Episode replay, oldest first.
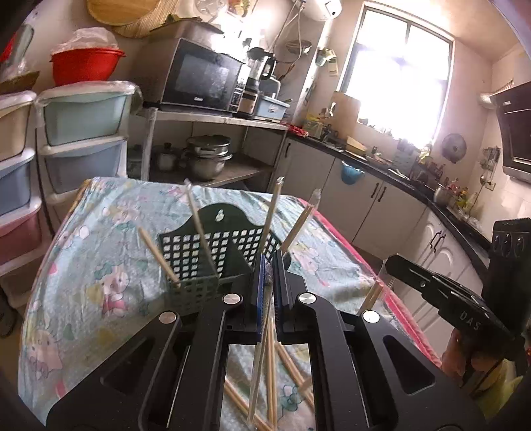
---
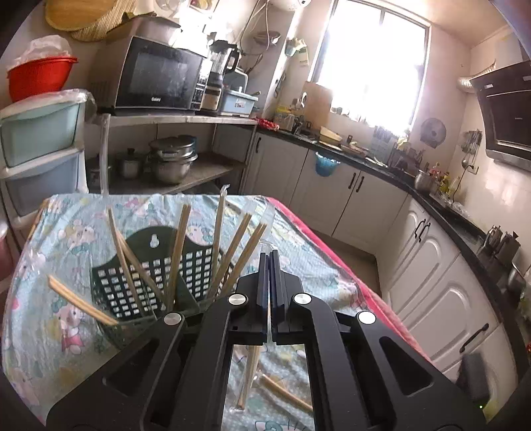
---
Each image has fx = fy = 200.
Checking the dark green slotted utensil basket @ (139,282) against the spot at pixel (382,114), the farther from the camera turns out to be the spot at pixel (382,114).
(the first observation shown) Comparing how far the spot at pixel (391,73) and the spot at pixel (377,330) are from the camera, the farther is the spot at pixel (391,73).
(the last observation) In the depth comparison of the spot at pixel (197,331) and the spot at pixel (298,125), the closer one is the spot at pixel (197,331).
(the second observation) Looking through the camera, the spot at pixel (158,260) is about 0.22 m away.
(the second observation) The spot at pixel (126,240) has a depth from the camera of 0.18 m.
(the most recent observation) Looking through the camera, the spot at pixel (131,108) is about 0.53 m away.
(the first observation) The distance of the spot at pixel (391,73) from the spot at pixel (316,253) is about 2.18 m.
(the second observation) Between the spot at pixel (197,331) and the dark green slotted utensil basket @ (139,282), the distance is 0.21 m.
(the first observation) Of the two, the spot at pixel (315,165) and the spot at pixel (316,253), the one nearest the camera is the spot at pixel (316,253).
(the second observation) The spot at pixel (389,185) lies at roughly 1.28 m from the camera.
